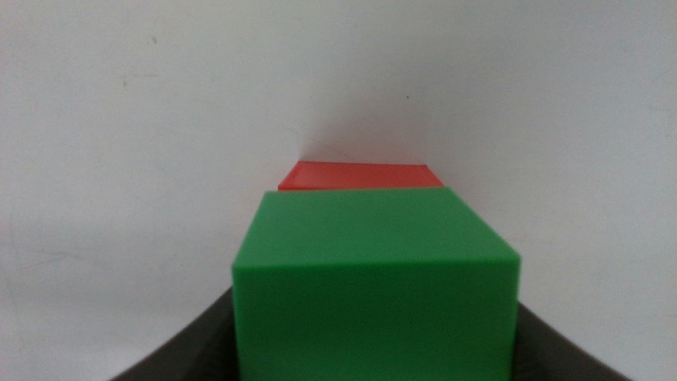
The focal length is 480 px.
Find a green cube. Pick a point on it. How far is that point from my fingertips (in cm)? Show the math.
Where the fingertips would meet: at (361, 322), depth ≈ 11.9 cm
Green cube: at (377, 271), depth ≈ 8.6 cm
Ahead = object depth − fingertip depth = 8.6 − 11.9 = -3.3 cm
Right of the fingertips ≈ 0.1 cm
Down from the fingertips ≈ -1.8 cm
Straight-line distance = √(ahead² + right² + down²) = √((-3.3)² + 0.1² + (-1.8)²) = 3.8 cm
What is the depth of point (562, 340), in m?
0.09
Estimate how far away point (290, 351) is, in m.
0.09
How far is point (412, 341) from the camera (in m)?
0.09
